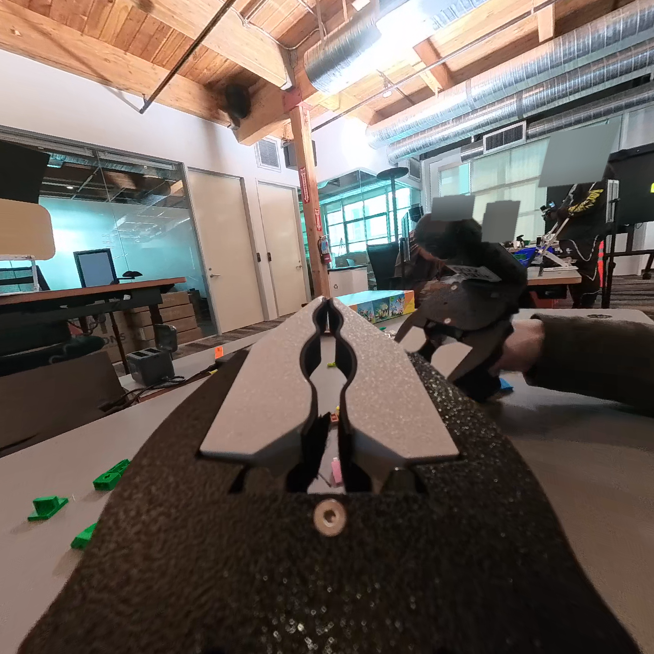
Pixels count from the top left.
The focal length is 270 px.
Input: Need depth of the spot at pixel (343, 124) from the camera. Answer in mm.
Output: 4621 millimetres, roughly.
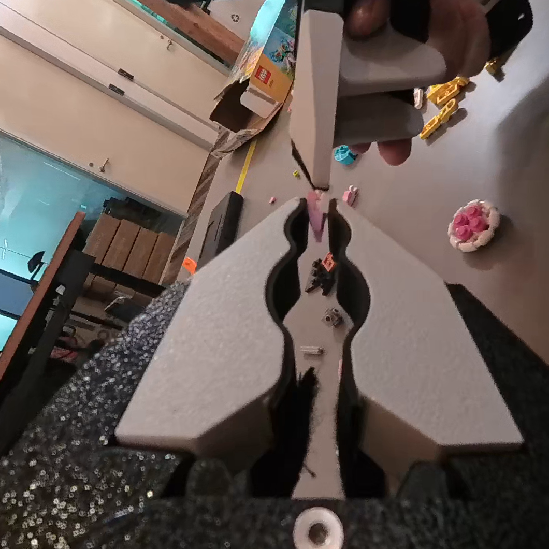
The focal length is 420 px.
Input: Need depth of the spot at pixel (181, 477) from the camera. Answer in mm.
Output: 64 millimetres, roughly.
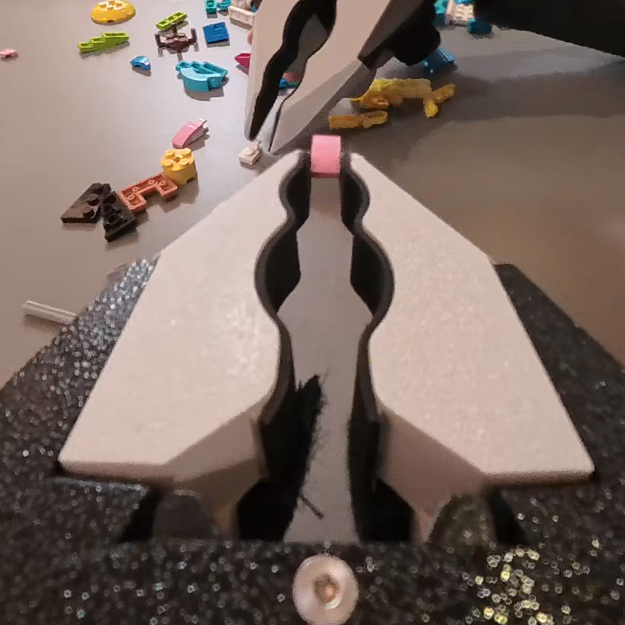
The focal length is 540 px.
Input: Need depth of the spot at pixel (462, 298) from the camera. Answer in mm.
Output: 89 millimetres, roughly.
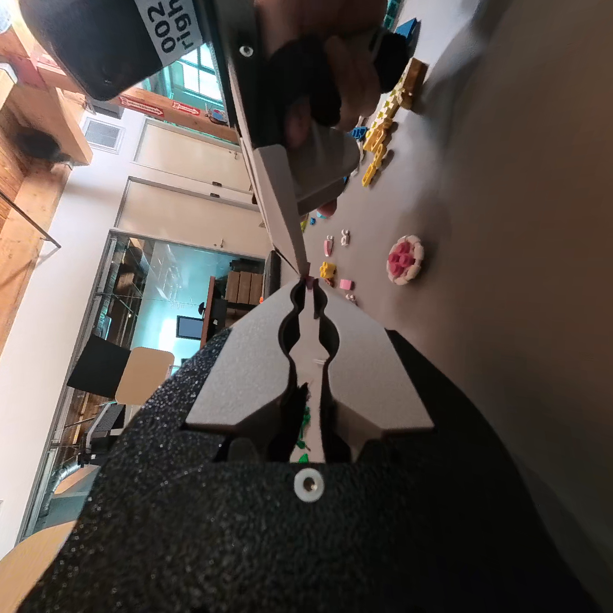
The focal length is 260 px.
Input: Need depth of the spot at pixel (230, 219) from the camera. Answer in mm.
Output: 4433 millimetres, roughly.
